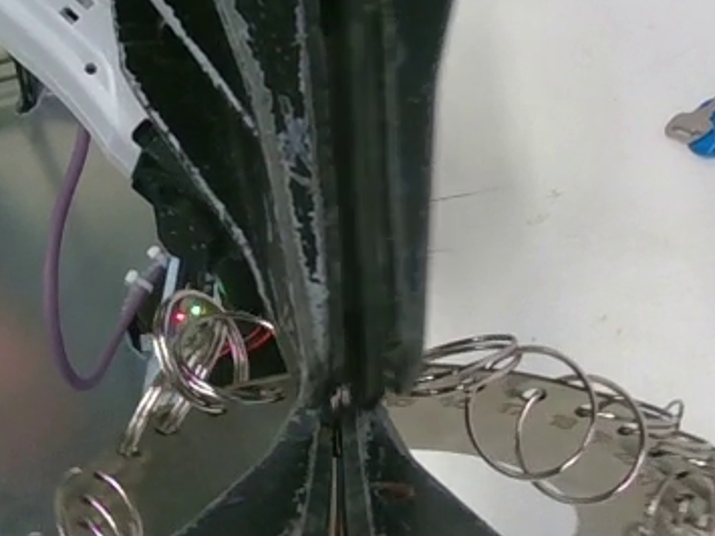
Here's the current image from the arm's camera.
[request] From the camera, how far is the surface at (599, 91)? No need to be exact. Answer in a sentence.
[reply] Looking through the camera, the surface at (599, 91) is about 57 cm away.
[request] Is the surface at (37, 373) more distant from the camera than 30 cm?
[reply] Yep
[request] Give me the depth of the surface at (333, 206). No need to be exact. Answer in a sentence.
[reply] In camera coordinates, the surface at (333, 206) has a depth of 11 cm.
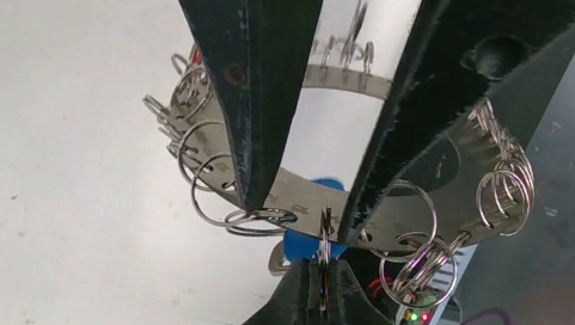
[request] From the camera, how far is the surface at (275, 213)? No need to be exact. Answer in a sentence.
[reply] Looking through the camera, the surface at (275, 213) is about 15 cm away.
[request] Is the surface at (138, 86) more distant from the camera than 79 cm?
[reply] Nope
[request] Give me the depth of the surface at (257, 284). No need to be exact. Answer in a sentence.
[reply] In camera coordinates, the surface at (257, 284) has a depth of 48 cm.
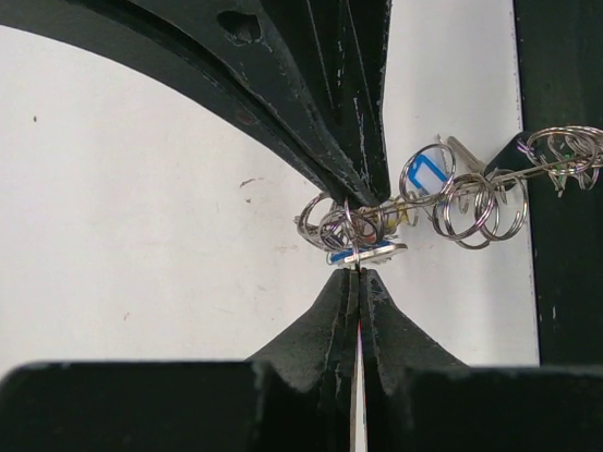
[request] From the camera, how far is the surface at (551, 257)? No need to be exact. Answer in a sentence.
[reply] Looking through the camera, the surface at (551, 257) is about 30 cm away.
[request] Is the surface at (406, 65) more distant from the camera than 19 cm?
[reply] Yep
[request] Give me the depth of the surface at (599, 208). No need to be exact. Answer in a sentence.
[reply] In camera coordinates, the surface at (599, 208) has a depth of 28 cm.
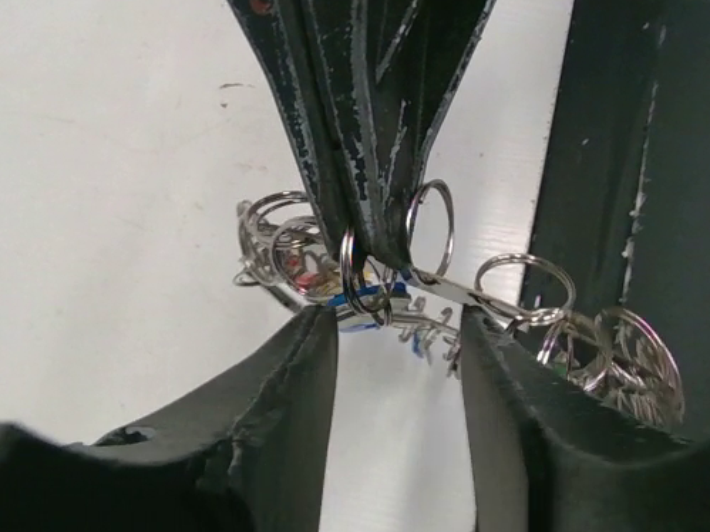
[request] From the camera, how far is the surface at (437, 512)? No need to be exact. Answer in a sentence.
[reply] Looking through the camera, the surface at (437, 512) is about 36 cm away.
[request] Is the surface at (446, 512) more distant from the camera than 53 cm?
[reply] Nope
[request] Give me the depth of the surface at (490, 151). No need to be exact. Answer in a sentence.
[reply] In camera coordinates, the surface at (490, 151) has a depth of 40 cm.
